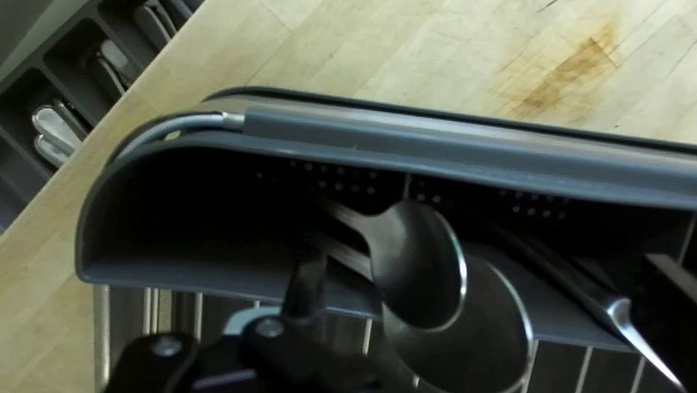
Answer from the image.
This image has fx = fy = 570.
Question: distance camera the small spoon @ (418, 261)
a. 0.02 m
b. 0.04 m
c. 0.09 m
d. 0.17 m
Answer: d

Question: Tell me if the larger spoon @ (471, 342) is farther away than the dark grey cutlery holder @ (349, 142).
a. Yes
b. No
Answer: b

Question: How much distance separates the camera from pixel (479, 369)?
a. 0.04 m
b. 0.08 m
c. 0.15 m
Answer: c

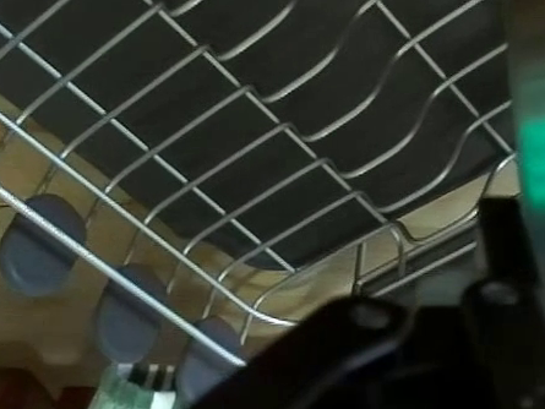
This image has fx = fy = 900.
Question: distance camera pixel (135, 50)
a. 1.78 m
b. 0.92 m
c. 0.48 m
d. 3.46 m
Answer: c

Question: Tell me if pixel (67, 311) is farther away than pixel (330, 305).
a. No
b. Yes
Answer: b

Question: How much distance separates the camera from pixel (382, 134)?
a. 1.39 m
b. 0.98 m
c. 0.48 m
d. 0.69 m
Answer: c

